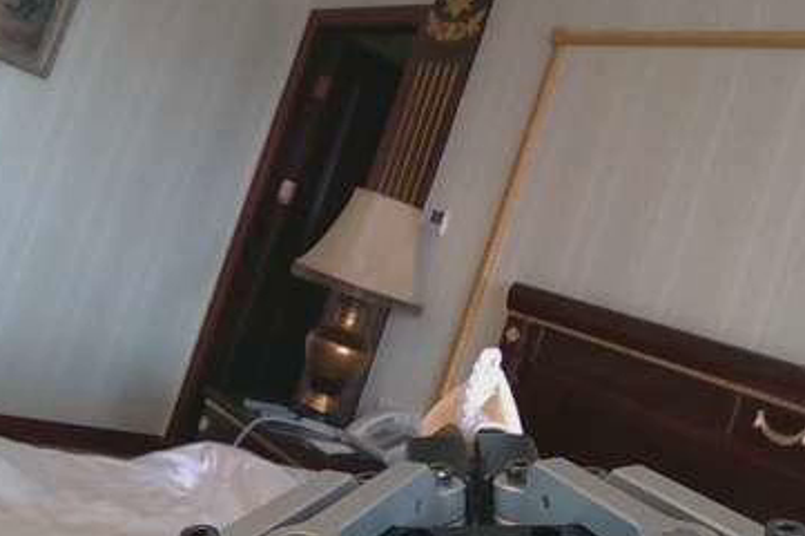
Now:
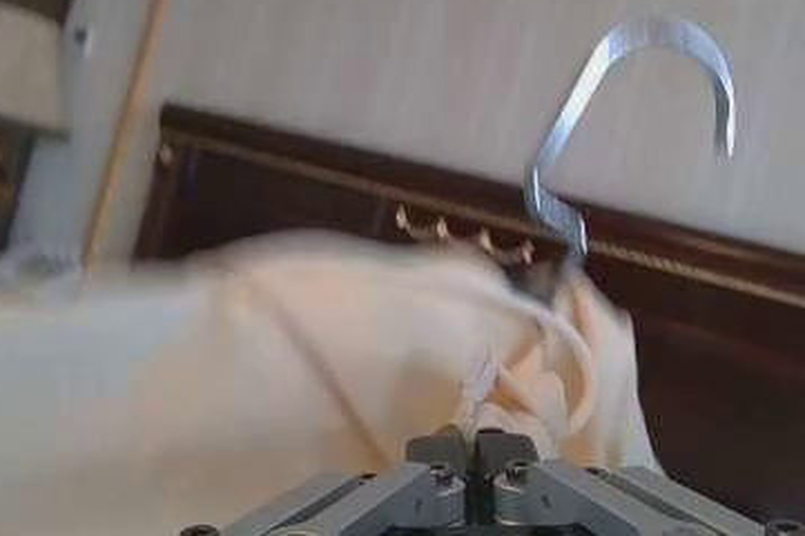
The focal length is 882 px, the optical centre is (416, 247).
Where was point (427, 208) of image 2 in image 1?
[790, 413]
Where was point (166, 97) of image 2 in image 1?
[514, 279]
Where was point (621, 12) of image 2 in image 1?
out of view
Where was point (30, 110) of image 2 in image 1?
[390, 286]
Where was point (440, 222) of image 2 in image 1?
out of view
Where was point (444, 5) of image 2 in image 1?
out of view
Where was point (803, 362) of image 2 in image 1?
out of view
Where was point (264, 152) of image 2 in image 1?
[610, 340]
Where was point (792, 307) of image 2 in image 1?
out of view
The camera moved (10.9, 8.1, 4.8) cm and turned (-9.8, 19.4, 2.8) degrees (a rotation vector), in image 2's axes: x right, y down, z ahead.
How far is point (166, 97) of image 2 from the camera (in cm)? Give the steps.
Match in image 1: (514, 279)
Lens distortion: small
With the camera's turn undone = (514, 279) rotated by (9.8, -19.4, -2.8) degrees = (208, 128)
Parallax in x = 208 - 166 = 42 px
Pixels from centre = 208 - 416 = -208 px
Depth = (focal length * move right - pixels from centre * move ahead) / parallax = (882 * 10.9 - (-208) * 4.8) / 42 = (9613.8 - (-998.4)) / 42 = 10612.2 / 42 = 252.7 cm
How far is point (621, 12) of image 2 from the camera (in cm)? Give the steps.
Match in image 1: out of view, so can't triangulate
Depth by eye: about 195.5 cm
